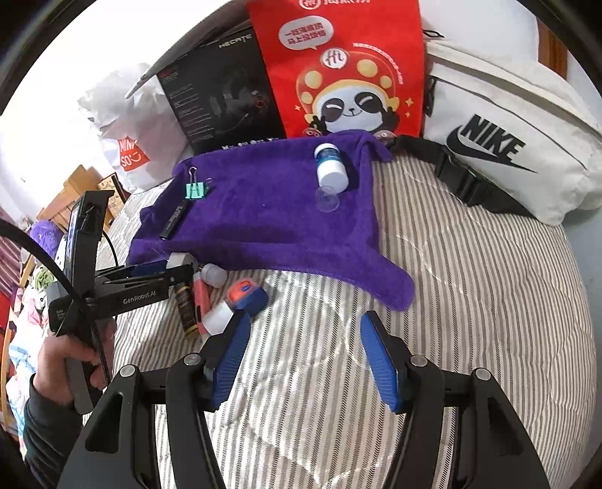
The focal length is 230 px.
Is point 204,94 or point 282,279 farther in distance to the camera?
point 204,94

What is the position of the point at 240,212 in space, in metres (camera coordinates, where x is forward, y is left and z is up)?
(0.303, 0.090, 0.059)

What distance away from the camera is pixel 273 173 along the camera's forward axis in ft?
1.105

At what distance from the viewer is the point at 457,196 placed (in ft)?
0.814

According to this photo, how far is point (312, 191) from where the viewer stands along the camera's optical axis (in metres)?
0.296

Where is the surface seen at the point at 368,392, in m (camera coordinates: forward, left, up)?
(0.159, -0.050, -0.111)

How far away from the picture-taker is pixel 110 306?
13.0cm

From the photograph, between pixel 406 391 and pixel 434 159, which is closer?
pixel 406 391

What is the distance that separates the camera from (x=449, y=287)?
19.2cm

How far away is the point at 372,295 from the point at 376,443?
0.439 ft

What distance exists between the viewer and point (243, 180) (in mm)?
346

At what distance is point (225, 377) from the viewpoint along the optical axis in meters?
0.073

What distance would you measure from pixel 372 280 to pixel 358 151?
192 millimetres

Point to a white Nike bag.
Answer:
(500,139)

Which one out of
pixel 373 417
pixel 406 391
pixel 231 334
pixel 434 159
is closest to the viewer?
pixel 406 391

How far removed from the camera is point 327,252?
0.654 ft

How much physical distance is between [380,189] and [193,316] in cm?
27.2

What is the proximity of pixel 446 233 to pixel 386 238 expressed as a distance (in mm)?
73
